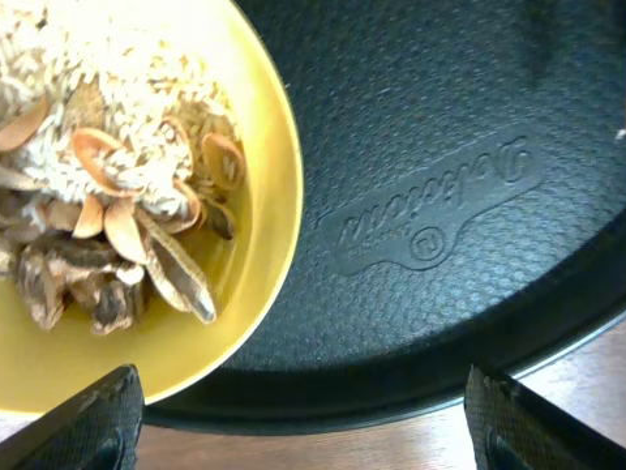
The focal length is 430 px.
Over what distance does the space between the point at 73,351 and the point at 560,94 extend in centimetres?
17.8

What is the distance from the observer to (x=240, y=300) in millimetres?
115

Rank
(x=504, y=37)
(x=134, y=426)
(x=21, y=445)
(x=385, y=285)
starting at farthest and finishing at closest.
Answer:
(x=385, y=285), (x=504, y=37), (x=134, y=426), (x=21, y=445)

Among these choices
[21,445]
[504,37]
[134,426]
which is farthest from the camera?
[504,37]

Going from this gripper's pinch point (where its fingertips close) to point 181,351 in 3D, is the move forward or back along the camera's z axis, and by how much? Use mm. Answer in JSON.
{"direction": "forward", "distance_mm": 21}

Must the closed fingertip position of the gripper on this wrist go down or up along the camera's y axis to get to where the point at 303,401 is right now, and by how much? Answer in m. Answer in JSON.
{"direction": "down", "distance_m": 0.033}

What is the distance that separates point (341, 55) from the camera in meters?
0.134

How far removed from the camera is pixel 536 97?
0.485 ft

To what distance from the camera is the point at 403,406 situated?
0.167 meters

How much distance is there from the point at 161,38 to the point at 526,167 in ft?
0.430

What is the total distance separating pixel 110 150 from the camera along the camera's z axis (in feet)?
0.378

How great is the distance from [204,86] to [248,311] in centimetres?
6.7

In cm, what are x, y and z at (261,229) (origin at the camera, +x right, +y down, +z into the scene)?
(-1.4, -0.2, 11.7)

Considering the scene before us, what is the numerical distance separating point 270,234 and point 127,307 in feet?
0.155

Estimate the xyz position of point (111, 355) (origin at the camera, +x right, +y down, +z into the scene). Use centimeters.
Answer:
(-5.7, 3.4, 11.9)

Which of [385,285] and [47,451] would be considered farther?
[385,285]

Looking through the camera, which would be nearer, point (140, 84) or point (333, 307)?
point (140, 84)

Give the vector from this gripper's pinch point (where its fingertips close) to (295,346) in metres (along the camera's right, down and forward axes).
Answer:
(-0.005, 0.011, 0.075)

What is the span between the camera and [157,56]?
0.386ft

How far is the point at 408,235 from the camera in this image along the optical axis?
0.524ft

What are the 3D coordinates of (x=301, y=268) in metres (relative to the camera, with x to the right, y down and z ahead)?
(-0.004, 0.012, 0.158)

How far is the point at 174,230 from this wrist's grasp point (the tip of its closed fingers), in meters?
0.059

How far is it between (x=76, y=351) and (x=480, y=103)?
0.492ft

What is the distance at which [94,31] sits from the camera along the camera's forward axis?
0.112 meters

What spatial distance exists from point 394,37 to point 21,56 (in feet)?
0.351

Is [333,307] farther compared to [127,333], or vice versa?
[333,307]

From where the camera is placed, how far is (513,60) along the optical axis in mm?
142
